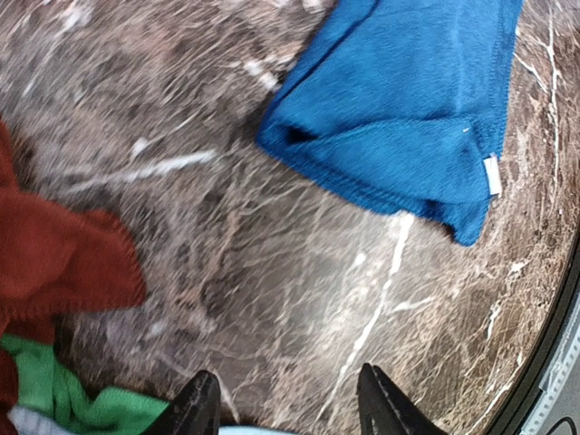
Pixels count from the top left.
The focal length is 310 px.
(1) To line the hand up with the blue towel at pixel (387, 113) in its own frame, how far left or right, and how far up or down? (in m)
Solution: To center the blue towel at pixel (387, 113) on the tool axis, the gripper moves 0.056 metres right and 0.075 metres up.
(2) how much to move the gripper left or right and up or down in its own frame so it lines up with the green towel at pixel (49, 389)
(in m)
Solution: The alignment correction needed for the green towel at pixel (49, 389) in the end effector's frame is 0.131 metres left and 0.047 metres down.
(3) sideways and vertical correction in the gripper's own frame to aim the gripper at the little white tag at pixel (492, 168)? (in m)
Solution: Move the gripper 0.126 metres right and 0.050 metres up.
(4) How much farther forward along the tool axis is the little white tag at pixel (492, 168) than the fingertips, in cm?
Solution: That'd be 9.7 centimetres.
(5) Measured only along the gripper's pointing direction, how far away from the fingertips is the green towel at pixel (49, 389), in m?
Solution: Around 0.008 metres forward.
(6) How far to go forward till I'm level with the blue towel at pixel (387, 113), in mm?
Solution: Something like 108 millimetres.
